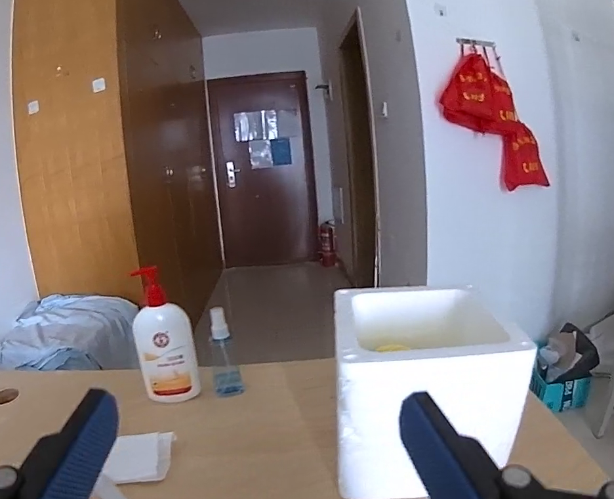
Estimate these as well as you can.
Is distance camera to the spot at [298, 284] smaller than 5 m?
[A] No [B] Yes
[B]
Is distance camera to the spot at [344, 130] smaller than 1 m?
[A] No [B] Yes
[A]
Is distance camera to the spot at [73, 102] smaller than 0.7 m?
[A] No [B] Yes
[A]
